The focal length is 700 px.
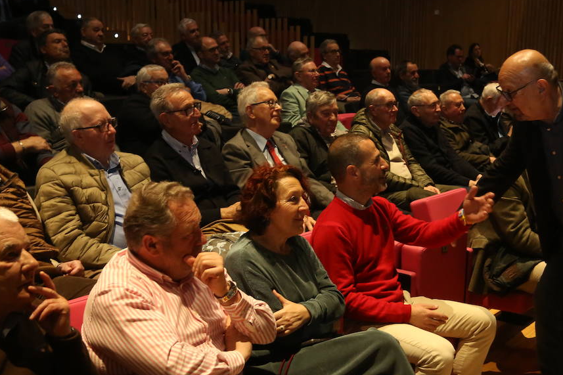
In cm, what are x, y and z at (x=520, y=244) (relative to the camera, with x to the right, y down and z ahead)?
(99, 24, 284)

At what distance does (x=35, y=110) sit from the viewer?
146 inches

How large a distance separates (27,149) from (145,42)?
9.44ft

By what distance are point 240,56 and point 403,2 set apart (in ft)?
17.9

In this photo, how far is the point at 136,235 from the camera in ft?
5.63

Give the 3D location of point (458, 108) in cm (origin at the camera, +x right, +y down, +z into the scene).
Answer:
(124, -56, 489)

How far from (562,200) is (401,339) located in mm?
742

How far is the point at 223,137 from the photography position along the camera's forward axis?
4.15 metres

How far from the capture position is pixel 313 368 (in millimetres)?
1939

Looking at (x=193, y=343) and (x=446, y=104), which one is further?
(x=446, y=104)

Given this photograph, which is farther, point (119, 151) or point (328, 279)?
point (119, 151)

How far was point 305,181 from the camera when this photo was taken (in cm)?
222

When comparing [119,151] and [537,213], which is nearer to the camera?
[537,213]

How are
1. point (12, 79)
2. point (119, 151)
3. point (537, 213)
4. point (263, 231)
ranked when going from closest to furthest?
point (263, 231) < point (537, 213) < point (119, 151) < point (12, 79)

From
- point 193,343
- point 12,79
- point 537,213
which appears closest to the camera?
point 193,343

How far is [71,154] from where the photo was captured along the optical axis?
9.12ft

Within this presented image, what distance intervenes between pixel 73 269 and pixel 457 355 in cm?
135

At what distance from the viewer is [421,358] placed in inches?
84.3

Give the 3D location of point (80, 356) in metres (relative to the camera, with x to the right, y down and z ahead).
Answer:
(-0.44, 0.38, 1.58)

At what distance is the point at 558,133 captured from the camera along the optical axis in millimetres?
2322

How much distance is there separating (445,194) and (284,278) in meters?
1.26

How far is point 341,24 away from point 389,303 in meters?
9.99

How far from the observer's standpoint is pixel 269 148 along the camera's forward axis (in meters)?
3.68
